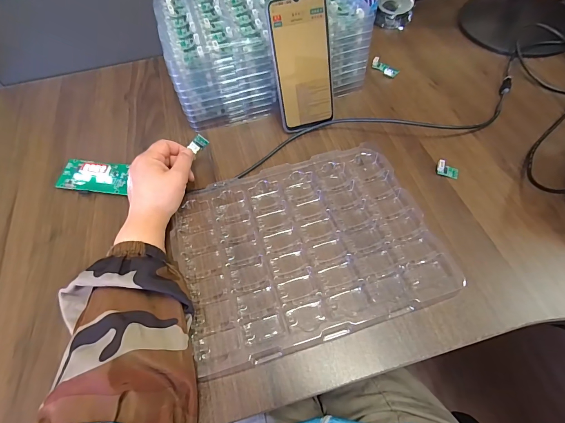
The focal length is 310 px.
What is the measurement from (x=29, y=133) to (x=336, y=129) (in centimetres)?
47.2

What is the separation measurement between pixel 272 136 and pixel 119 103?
26.8 centimetres

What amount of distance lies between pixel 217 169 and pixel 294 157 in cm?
10.7

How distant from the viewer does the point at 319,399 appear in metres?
0.53

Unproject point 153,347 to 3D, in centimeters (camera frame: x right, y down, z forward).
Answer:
(-10.7, 11.3, 25.6)

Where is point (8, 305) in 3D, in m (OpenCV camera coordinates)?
(-0.295, 0.102, 0.332)

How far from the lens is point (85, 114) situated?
49.2 centimetres

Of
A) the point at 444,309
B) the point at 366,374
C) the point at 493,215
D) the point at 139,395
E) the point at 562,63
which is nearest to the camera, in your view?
the point at 139,395

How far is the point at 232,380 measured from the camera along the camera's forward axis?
0.29 meters

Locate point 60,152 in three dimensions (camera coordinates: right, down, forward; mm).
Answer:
(-328, -87, 453)

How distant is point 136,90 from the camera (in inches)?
20.48

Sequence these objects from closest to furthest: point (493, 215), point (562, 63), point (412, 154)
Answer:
point (493, 215)
point (412, 154)
point (562, 63)

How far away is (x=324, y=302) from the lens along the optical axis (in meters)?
0.32

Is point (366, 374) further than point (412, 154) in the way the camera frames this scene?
No

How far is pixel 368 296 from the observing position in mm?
319

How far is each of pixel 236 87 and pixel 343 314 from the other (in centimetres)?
33.5

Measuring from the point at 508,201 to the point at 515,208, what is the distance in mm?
12

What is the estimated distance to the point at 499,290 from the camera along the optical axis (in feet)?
1.05

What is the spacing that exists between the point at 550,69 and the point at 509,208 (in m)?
0.29

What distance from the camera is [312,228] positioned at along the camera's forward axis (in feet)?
1.21

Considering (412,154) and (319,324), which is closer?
(319,324)

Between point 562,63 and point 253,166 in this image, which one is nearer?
point 253,166

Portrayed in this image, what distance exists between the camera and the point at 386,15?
568 mm
